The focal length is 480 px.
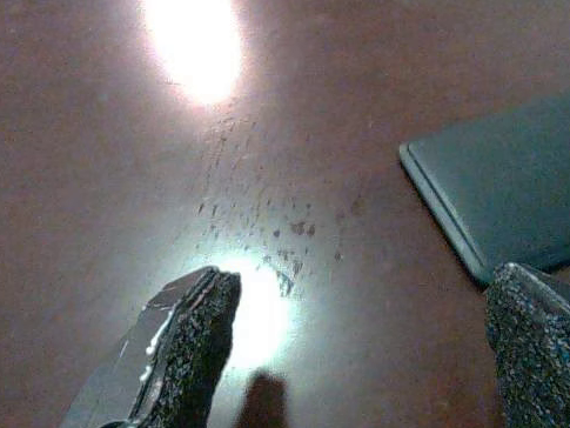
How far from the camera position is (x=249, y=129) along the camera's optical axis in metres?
0.193

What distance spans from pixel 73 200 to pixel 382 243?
0.114 metres

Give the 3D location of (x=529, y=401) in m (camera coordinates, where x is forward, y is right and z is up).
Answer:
(0.083, 0.044, -0.034)

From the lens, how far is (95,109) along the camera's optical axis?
21.0cm

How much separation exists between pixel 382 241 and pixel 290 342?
0.147ft

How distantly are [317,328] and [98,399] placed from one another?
8.0 centimetres

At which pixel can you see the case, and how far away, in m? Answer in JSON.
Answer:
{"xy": [552, 174], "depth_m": 0.161}

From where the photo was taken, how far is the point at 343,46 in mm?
218

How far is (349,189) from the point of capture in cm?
17.0

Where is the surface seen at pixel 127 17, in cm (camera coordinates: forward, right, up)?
(24.9, -7.9, 9.9)

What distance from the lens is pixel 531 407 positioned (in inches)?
3.23

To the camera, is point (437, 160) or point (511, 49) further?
point (511, 49)

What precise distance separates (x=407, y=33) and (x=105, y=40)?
0.145m

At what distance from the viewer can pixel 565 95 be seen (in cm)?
18.2

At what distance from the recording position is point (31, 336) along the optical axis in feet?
0.492

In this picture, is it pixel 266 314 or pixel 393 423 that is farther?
pixel 266 314

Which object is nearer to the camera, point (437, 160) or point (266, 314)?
point (266, 314)

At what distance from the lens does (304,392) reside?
13.1cm
